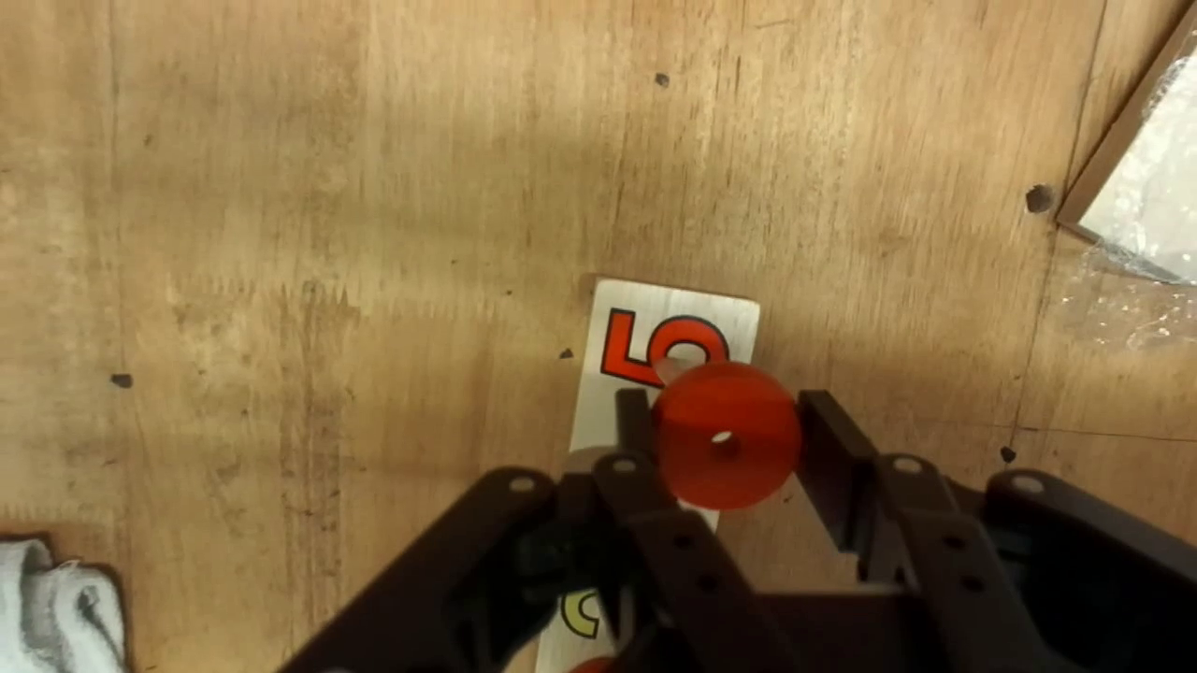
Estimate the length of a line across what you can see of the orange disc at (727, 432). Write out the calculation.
Physical size ~ 3.5 cm
Edge pixels: (719, 361), (736, 507)
Apparent size = sqrt((736 - 719)**2 + (507 - 361)**2) = 147 px
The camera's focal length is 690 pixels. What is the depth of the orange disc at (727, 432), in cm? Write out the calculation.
Depth = focal length * physical size / apparent size = 690 * 3.5 / 147 = 16.4 cm
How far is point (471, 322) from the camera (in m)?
0.225
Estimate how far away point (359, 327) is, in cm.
22.3
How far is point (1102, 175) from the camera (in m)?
0.218
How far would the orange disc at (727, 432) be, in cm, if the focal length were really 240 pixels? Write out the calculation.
Depth = focal length * physical size / apparent size = 240 * 3.5 / 147 = 5.7 cm
